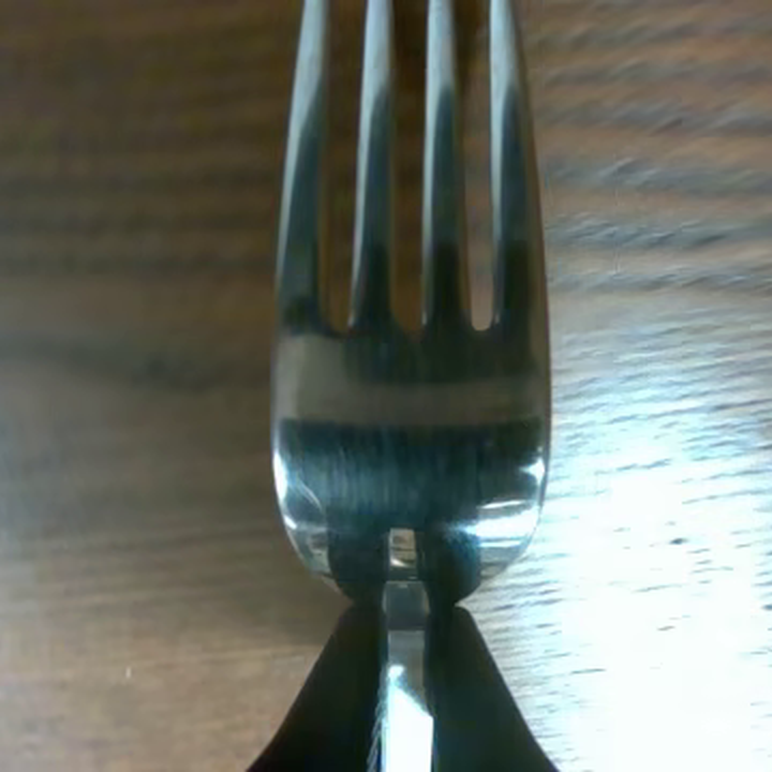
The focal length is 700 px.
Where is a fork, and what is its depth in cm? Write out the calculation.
Position in the image: (410, 408)
Opposite edges: (273, 385), (547, 385)
Span in the image = 547 - 273 = 274 px
Real span ≈ 3.0 cm
Distance from the camera = focal length · real span / span in the image = 700 · 3.0 / 274 = 7.7 cm
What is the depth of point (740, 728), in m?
0.107
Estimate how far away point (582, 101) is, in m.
0.072
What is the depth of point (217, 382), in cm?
8.4
